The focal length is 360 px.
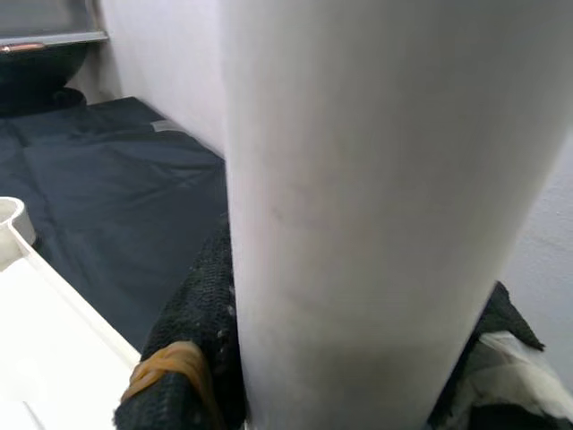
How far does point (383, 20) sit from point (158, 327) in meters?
0.057

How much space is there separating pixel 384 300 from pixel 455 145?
2.7 cm

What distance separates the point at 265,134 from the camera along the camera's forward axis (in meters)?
0.054

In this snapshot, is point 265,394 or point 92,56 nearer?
point 265,394

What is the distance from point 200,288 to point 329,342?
2.4 centimetres

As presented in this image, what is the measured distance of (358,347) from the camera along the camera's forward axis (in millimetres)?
62

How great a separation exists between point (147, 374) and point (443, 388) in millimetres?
52

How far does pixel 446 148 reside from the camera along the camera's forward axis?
50 millimetres

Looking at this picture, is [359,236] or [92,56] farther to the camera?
[92,56]

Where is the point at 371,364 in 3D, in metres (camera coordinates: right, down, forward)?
(0.014, 0.027, 0.061)

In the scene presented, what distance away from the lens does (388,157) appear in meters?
0.050

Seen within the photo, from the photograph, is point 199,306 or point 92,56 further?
point 92,56

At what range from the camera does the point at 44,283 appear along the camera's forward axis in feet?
0.990

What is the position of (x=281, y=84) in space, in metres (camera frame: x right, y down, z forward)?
(-0.001, -0.017, 0.051)

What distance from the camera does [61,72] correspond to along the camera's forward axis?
2.797 ft

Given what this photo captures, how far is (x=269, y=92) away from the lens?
0.052m

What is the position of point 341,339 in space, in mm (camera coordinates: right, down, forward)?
(10, 22, 62)

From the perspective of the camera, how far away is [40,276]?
308mm

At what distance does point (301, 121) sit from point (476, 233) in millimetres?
32

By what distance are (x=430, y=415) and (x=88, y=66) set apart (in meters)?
1.006

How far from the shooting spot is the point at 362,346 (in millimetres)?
62
